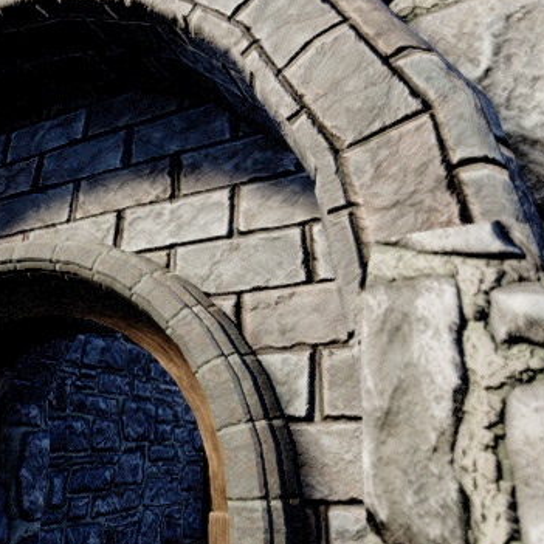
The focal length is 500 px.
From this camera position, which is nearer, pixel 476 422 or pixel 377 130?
pixel 476 422

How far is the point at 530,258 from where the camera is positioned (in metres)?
0.76

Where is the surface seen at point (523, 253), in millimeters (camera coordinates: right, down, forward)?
(365, -30, 753)

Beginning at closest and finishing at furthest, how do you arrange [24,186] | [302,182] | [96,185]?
[302,182] → [96,185] → [24,186]

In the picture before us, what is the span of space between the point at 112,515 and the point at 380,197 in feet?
18.9

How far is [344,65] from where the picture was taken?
976mm

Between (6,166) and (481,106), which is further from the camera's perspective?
(6,166)

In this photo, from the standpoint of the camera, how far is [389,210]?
862 millimetres

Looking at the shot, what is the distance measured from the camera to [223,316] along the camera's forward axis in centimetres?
147

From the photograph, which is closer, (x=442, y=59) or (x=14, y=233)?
(x=442, y=59)

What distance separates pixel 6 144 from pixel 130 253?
42.2 inches

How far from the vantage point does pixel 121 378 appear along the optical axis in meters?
5.93

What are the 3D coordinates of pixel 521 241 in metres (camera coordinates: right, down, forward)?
(0.38, -0.05, 0.78)

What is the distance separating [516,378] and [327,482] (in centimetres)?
75

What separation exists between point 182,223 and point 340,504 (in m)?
0.97

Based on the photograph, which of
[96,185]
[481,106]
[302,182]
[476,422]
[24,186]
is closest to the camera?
[476,422]

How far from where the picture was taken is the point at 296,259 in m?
1.48

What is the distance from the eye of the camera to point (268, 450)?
1.24m

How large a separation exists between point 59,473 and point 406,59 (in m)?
5.17

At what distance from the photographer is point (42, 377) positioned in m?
3.62

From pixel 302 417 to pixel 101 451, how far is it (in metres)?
4.84

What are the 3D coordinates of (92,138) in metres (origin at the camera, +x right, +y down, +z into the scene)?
(-0.75, -0.56, 2.00)

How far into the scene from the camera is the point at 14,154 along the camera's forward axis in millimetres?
2169
